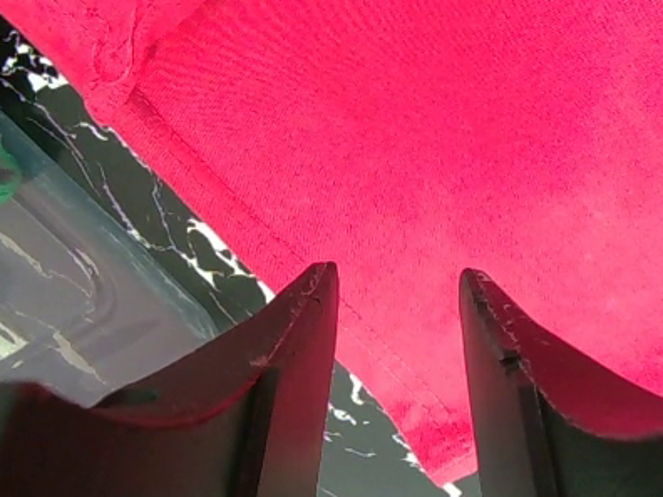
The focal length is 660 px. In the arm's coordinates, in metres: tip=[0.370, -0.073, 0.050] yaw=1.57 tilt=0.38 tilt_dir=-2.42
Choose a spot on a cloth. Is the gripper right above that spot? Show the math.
Cloth: at (595, 47)
Going straight down, the gripper lands at: (436, 193)
Error right in the image ~ 0.035 m
Error up in the image ~ 0.047 m
Image right, in the arm's axes = (cos(yaw), sin(yaw)) = (cos(1.57), sin(1.57)) = (0.001, 1.000)
Image up, in the arm's axes = (-sin(yaw), cos(yaw)) = (-1.000, 0.001)
Move = error right * image right + error up * image up = 0.035 * (0.001, 1.000) + 0.047 * (-1.000, 0.001) = (-0.047, 0.035) m
New position = tip + move = (0.370, -0.073) + (-0.047, 0.035) = (0.323, -0.038) m
Length of the move = sqrt((-0.047)**2 + 0.035**2) = 0.059 m
Lined up (within 0.02 m)? 0.059 >= 0.02, so no
